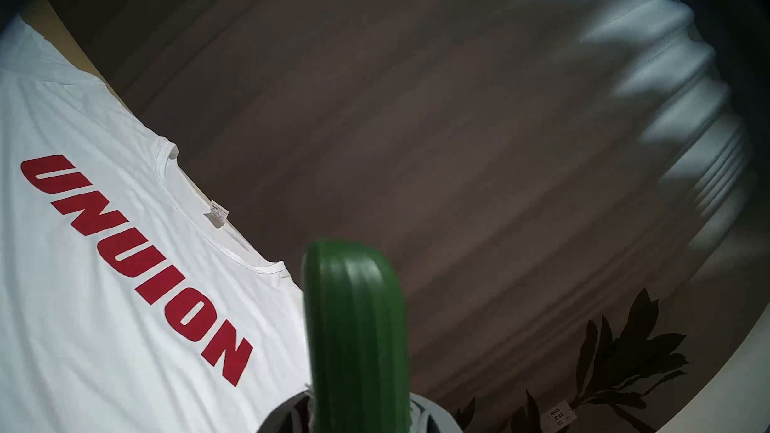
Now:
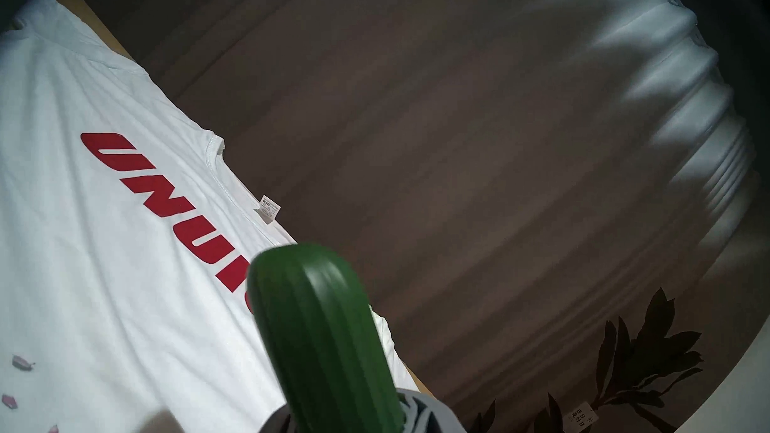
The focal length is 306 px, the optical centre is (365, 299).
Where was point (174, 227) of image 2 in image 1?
[99, 243]
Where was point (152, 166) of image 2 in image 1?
[88, 183]
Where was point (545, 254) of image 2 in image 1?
[526, 252]
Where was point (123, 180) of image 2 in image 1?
[54, 203]
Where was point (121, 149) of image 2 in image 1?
[60, 171]
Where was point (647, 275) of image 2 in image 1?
[633, 275]
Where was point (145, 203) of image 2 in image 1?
[73, 222]
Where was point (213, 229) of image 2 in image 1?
[145, 241]
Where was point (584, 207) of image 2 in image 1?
[568, 205]
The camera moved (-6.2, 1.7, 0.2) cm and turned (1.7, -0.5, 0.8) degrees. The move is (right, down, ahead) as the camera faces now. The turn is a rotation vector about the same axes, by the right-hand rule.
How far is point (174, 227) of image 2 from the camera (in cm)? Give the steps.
In image 1: (99, 243)
Lens distortion: too large to triangulate
Depth ≈ 19.6 cm
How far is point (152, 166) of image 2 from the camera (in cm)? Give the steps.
In image 1: (88, 183)
Lens distortion: too large to triangulate
Depth ≈ 21.7 cm
